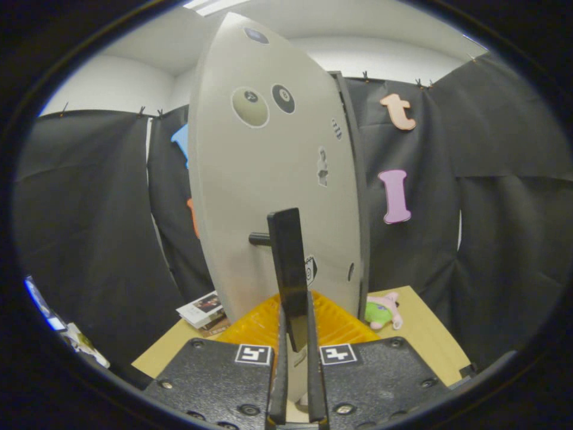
Operator: Compute the depth of point [202, 308] in camera coordinates.
Robot: 262 millimeters.
Operator: Depth reading at point [215, 305]?
Robot: 274 millimeters.
Operator: Compute the norm of the vector from point [209, 304] to point [181, 325].
Robot: 94 millimeters.
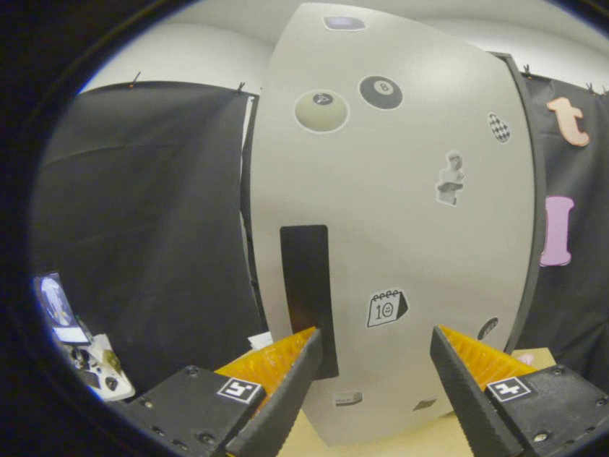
Operator: Compute the depth of point [550, 247] in camera coordinates.
Robot: 546 millimeters.
Operator: Depth reading at point [271, 379]?
Robot: 87 millimeters.
Operator: Compute the norm of the vector from point [544, 264] to point [545, 116].
Robot: 749 millimeters.
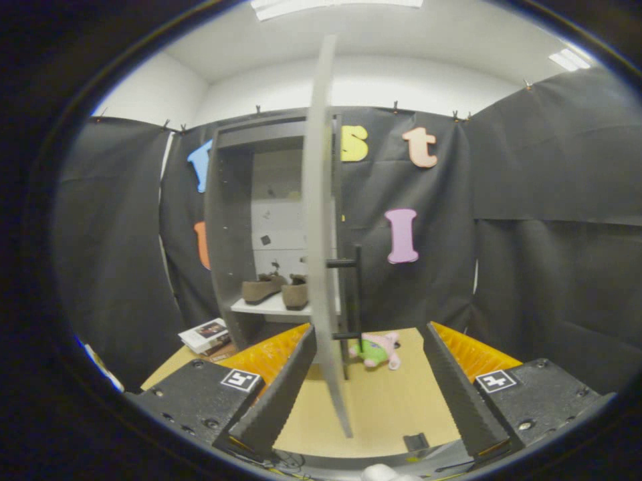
Operator: Compute the depth of point [491, 390] in camera coordinates.
Robot: 46 millimeters.
Operator: Depth reading at point [275, 216]?
Robot: 880 millimeters.
Operator: Compute the norm of the vector from point [275, 216] to point [415, 256].
Robot: 766 millimeters.
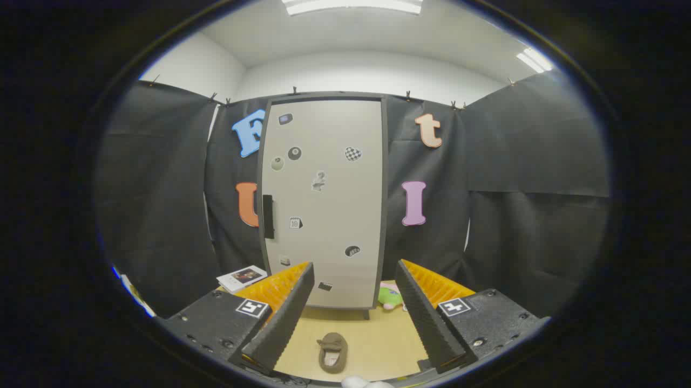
Operator: Compute the depth of the dark vertical handle at [267, 217] in camera coordinates.
Robot: 674 millimeters.
Operator: Depth reading at the shoe cabinet at [323, 199]?
Robot: 675 millimeters.
Operator: Compute the norm of the vector from the dark vertical handle at [267, 217] to the shoe cabinet at [323, 199].
Robot: 254 millimeters.
